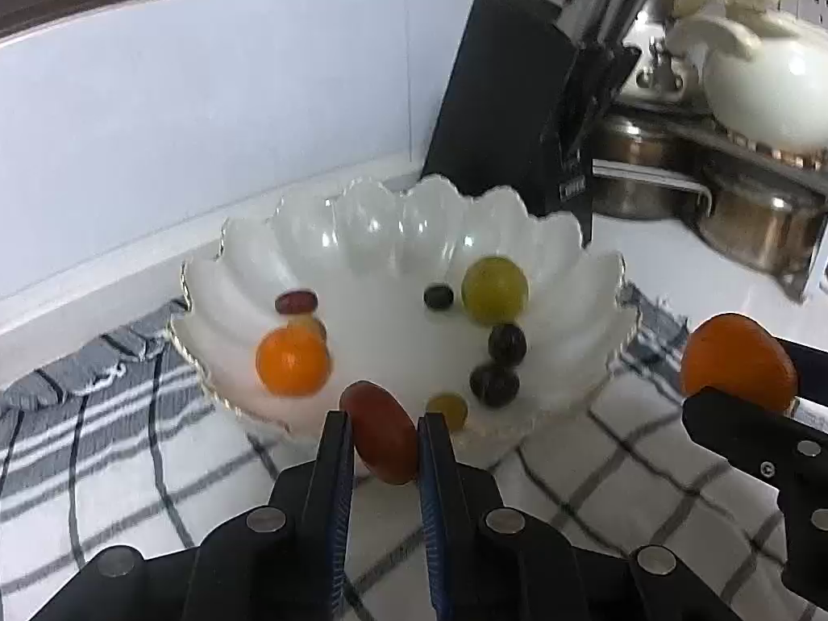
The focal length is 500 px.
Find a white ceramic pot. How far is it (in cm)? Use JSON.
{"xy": [774, 92], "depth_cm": 29.5}
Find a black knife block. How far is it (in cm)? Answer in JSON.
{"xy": [518, 107], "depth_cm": 35.3}
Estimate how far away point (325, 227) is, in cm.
39.0
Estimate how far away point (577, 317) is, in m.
0.305
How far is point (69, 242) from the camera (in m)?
0.324
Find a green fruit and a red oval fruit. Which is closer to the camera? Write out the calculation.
Green fruit: at (494, 286), depth ≈ 32.4 cm
Red oval fruit: at (381, 432), depth ≈ 11.4 cm
Depths: 11.4 < 32.4
Closer: red oval fruit
